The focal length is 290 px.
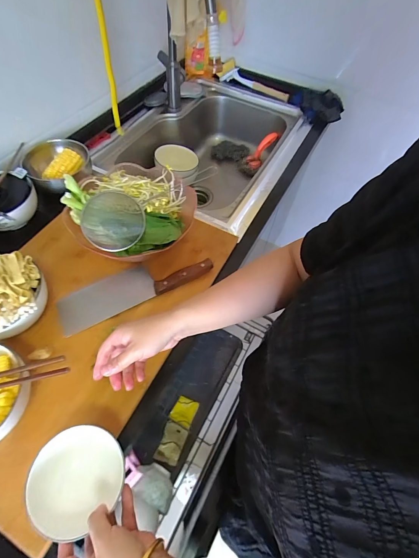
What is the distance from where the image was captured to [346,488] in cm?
17.3

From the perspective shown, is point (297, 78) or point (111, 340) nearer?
point (111, 340)

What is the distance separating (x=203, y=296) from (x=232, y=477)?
334 millimetres

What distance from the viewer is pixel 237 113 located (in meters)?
1.01

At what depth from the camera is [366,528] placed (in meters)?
0.16

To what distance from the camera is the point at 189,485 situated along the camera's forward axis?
946mm

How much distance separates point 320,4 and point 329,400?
1.41 meters

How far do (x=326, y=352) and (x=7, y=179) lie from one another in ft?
2.31

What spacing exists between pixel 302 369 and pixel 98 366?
28.0 cm

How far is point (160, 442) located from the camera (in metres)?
0.71

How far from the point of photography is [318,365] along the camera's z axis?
0.23 meters

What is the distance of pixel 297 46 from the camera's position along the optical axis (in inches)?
45.18

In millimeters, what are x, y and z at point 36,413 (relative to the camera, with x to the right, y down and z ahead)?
(-263, 206, 441)

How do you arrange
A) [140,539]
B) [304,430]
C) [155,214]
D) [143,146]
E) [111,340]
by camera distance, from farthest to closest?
[143,146], [155,214], [111,340], [140,539], [304,430]

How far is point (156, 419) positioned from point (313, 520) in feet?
1.95

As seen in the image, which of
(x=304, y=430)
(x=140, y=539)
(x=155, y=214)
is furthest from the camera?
(x=155, y=214)

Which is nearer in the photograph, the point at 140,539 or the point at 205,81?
the point at 140,539

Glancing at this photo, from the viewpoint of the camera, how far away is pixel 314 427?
0.672 ft

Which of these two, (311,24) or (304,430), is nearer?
(304,430)

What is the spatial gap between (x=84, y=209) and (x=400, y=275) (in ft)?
1.64

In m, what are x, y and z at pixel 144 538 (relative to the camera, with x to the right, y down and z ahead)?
(-0.067, 0.270, 0.302)

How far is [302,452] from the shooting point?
204mm

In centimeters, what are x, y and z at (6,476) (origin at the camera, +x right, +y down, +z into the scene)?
(-28.0, 27.2, 39.9)
